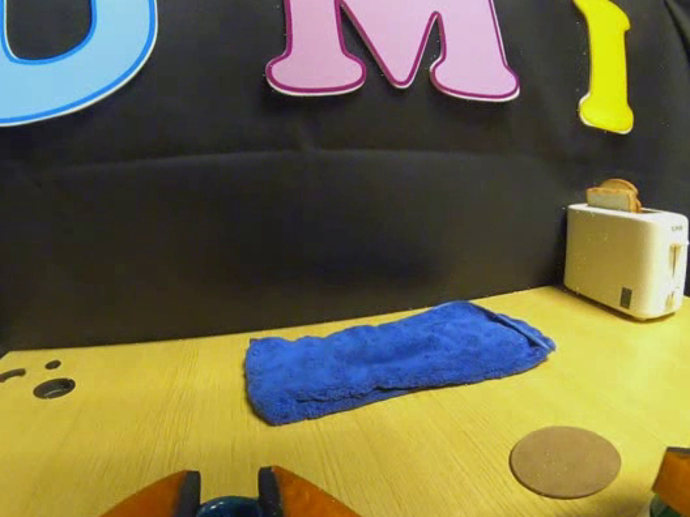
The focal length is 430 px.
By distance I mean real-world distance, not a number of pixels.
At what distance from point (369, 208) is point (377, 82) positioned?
0.176 m

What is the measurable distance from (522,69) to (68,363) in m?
0.804

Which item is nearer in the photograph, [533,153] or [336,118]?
[336,118]

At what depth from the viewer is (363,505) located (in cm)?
24.2

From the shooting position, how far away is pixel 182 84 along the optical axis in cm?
39.3

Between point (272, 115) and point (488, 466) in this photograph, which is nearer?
point (488, 466)

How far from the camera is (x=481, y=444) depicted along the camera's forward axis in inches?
11.98

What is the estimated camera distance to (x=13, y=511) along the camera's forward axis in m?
0.183

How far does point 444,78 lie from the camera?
0.484 m

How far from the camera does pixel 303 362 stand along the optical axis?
16.32 inches

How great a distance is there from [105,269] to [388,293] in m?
0.382

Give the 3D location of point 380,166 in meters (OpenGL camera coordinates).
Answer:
(0.048, 0.127, -0.506)

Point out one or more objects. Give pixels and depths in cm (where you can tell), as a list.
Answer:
- folded blue towel (390, 359): 42.5 cm
- white toaster (625, 259)
- round cork coaster (565, 461)
- wooden table (115, 457): 28.0 cm

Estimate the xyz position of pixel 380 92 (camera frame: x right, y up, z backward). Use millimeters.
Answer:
(55, 223, -467)

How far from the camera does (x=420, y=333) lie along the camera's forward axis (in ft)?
1.548

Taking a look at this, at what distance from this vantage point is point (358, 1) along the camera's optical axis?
41.2cm

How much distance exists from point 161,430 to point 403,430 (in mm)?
223

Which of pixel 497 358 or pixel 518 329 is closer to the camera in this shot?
pixel 497 358
